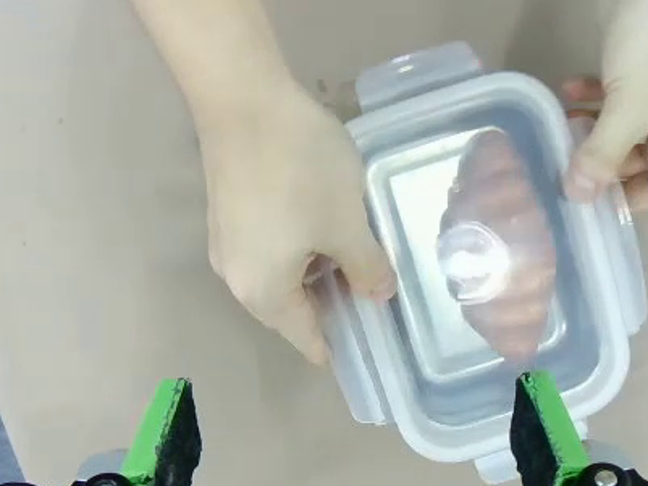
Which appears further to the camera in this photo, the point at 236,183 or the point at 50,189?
the point at 50,189

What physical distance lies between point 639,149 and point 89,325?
37.9cm

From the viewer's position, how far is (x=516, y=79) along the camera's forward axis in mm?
301

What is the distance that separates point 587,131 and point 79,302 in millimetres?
360

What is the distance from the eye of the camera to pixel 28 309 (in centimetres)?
40.4

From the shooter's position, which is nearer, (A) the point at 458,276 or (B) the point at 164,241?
(A) the point at 458,276

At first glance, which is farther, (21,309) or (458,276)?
(21,309)

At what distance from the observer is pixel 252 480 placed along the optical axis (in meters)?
0.406

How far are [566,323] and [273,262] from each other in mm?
210

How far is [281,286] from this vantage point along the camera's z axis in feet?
0.852

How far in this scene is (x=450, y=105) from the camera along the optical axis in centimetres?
31.3

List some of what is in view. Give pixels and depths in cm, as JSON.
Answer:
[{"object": "orange roll", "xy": [504, 244], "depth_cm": 32.8}]

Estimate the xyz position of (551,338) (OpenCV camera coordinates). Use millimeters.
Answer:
(148, 63, 358)

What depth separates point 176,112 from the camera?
0.378 meters

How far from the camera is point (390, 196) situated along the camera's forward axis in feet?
1.201

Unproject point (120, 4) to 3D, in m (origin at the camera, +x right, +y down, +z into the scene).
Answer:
(-0.144, -0.168, 0.373)

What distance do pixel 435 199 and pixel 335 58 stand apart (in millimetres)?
111

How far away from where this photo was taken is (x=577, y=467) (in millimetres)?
100
